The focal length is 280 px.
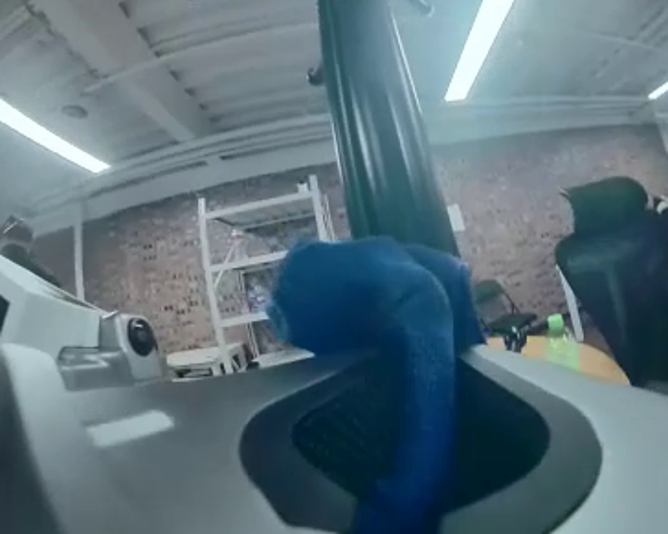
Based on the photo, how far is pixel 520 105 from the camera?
2.152 metres

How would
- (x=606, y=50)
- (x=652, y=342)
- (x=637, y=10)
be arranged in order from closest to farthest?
(x=652, y=342)
(x=637, y=10)
(x=606, y=50)

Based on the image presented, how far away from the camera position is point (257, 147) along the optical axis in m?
2.726

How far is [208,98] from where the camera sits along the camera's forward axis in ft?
7.821

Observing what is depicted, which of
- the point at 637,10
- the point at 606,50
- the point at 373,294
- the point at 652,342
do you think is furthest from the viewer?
the point at 606,50

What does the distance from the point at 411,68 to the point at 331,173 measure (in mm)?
1346

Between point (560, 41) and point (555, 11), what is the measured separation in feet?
2.169

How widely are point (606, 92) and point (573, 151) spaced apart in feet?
3.309

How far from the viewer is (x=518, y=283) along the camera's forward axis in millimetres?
2540

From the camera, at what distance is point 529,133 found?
8.260 feet

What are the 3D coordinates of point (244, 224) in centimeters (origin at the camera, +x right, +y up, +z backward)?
(-89.0, 39.3, -283.8)

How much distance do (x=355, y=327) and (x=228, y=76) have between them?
2.775 metres

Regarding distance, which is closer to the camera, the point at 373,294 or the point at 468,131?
the point at 373,294

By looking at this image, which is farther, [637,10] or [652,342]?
[637,10]

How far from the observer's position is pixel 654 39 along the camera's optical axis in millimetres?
848

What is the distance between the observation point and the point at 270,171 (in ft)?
9.463

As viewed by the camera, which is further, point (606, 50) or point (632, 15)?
point (606, 50)

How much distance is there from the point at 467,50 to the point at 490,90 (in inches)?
63.34

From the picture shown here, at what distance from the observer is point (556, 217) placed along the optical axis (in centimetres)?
246.7

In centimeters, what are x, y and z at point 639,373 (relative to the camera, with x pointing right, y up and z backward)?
(76.7, -35.3, -45.1)

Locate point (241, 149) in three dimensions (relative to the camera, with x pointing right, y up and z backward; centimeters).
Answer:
(-97.6, 111.7, -270.3)

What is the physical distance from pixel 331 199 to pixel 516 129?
2357mm

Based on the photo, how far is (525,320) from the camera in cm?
203.0
